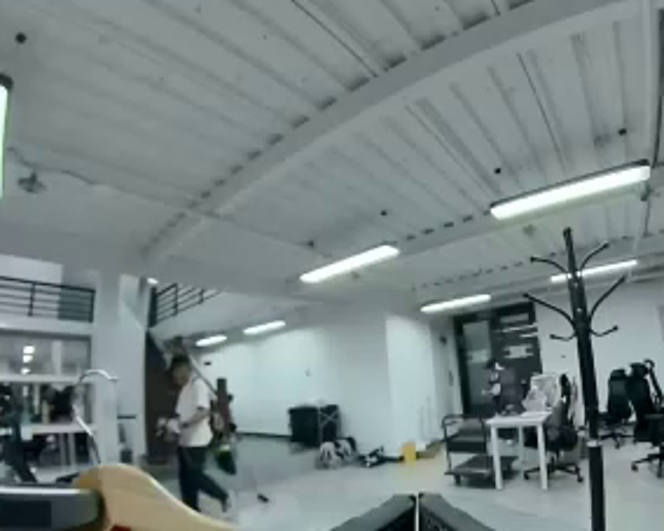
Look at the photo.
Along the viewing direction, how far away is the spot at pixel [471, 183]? 2.92 m
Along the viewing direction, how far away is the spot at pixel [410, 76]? 1.73 m
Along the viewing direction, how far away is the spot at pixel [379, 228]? 3.78 m
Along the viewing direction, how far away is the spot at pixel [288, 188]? 3.04 m
